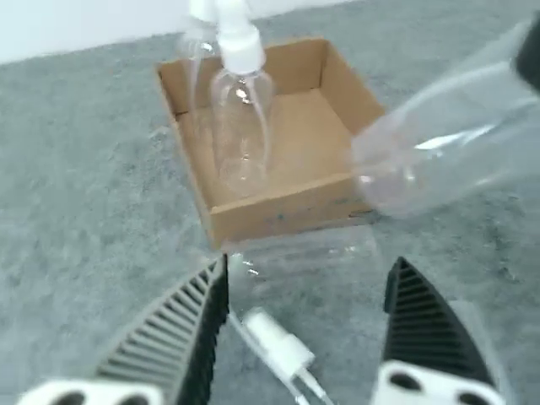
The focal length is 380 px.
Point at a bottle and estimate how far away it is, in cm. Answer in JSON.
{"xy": [242, 88], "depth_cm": 23.1}
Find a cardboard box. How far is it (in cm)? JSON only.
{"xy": [323, 105], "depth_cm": 37.3}
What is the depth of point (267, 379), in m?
0.220
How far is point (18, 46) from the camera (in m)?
0.379
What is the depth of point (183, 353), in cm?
8.4
